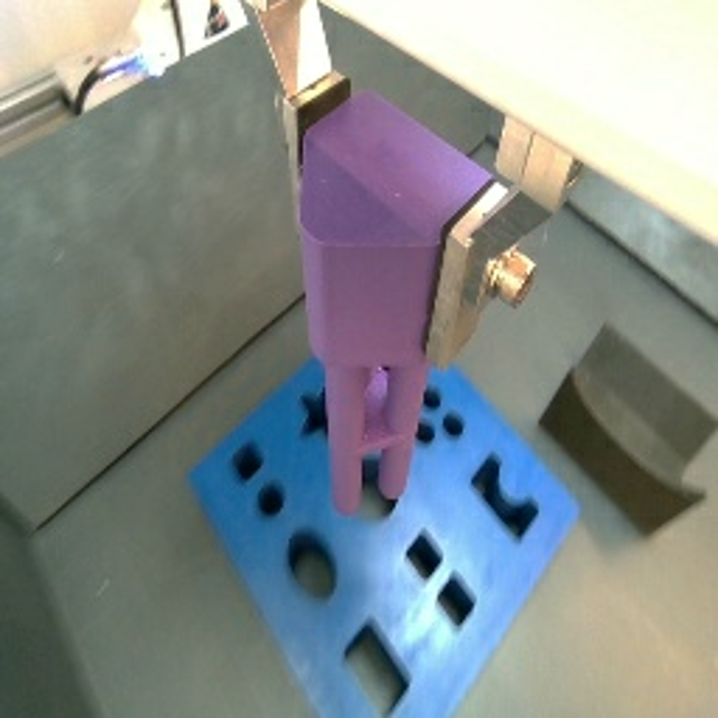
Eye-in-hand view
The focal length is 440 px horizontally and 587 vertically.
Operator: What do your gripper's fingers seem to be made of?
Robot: Mostly metal
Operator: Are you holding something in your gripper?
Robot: Yes, a purple piece is held between the gripper's fingers.
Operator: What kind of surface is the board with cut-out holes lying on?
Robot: A flat grey surface
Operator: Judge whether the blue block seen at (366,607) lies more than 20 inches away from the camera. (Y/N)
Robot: N.
